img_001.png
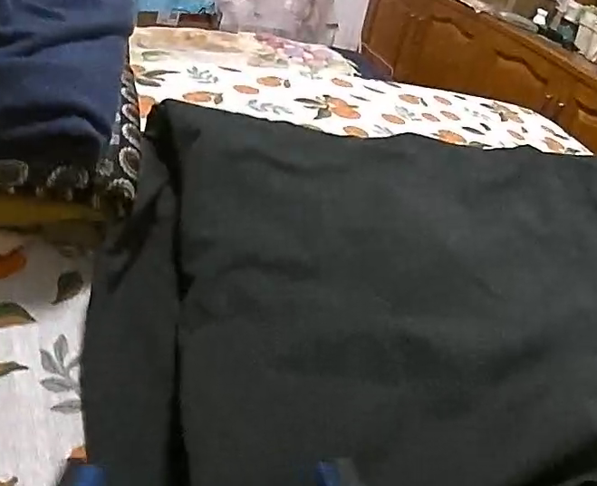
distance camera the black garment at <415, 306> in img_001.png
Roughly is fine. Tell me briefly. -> Maybe 24 centimetres.
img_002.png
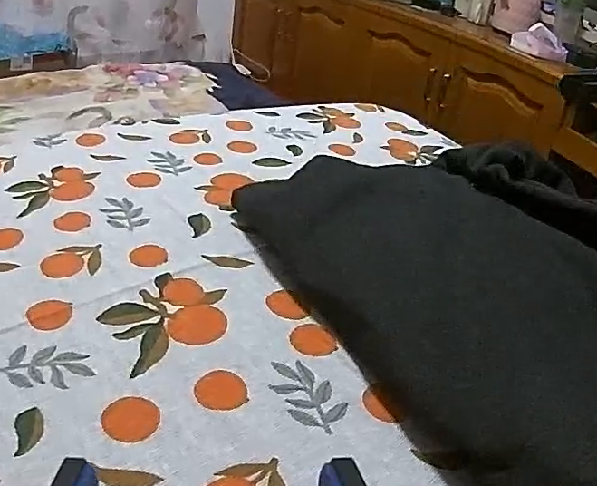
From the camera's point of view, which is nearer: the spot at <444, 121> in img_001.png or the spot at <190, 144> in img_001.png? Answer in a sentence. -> That would be the spot at <190, 144> in img_001.png.
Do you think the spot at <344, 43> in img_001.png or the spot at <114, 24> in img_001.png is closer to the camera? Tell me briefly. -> Going with the spot at <114, 24> in img_001.png.
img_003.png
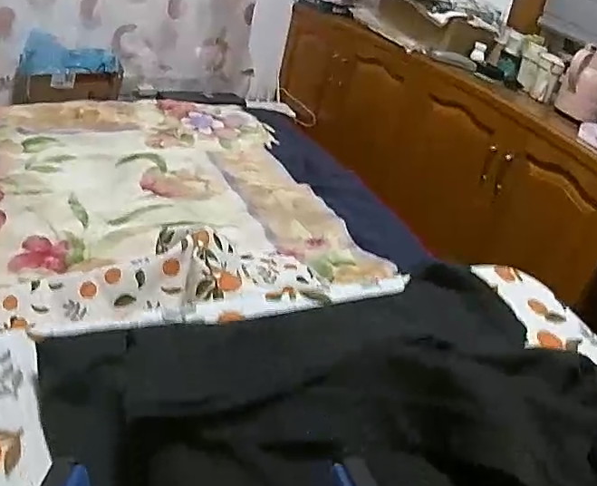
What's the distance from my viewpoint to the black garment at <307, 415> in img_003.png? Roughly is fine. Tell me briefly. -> Estimated at 20 centimetres.
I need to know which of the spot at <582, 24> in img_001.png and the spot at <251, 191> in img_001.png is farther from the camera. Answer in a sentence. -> The spot at <582, 24> in img_001.png is more distant.
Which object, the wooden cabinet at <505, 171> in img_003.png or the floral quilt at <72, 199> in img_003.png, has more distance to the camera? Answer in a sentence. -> My answer is the wooden cabinet.
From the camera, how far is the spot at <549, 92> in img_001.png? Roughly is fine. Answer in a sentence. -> That's 157 centimetres.
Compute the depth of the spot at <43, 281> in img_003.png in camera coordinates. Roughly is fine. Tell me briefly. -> About 63 centimetres from the camera.
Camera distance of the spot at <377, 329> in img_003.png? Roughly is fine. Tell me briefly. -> Looks like 30 centimetres.
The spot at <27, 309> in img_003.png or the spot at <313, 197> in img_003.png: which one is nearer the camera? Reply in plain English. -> The spot at <27, 309> in img_003.png, by the look of it.
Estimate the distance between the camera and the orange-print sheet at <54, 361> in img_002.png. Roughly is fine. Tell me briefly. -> About 20 centimetres.
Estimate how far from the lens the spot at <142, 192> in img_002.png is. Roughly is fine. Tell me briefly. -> 32 centimetres or so.
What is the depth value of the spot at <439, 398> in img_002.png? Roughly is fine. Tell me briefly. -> About 20 centimetres from the camera.
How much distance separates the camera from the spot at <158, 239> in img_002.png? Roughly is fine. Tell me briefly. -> Estimated at 28 centimetres.
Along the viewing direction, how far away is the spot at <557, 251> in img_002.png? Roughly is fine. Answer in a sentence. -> Its depth is about 30 centimetres.
